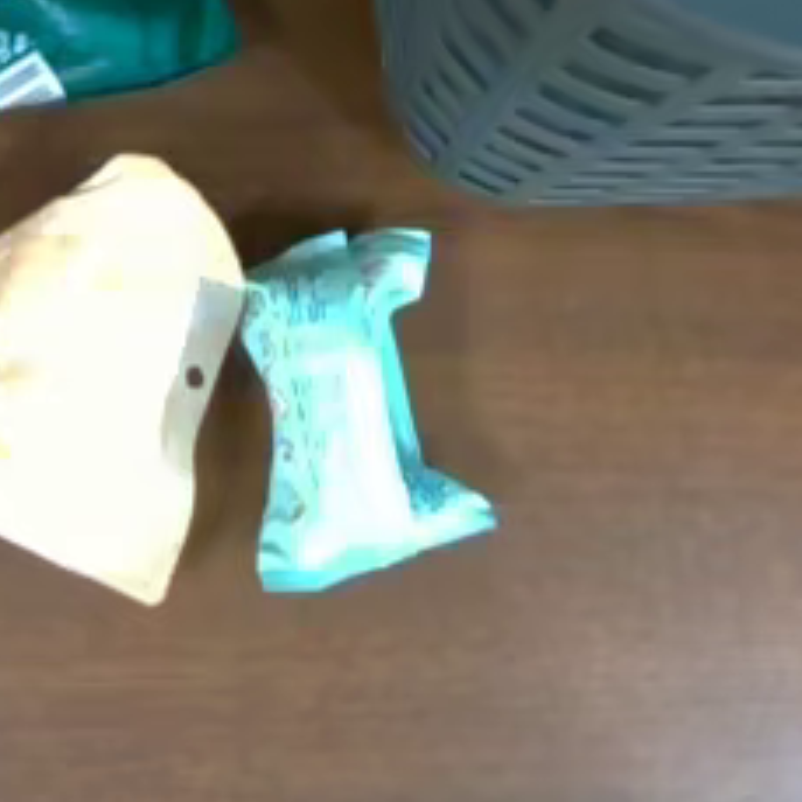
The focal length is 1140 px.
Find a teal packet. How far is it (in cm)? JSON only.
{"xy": [365, 509], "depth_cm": 37.7}
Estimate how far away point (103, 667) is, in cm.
39.6
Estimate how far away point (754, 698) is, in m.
0.416
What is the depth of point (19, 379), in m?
0.382
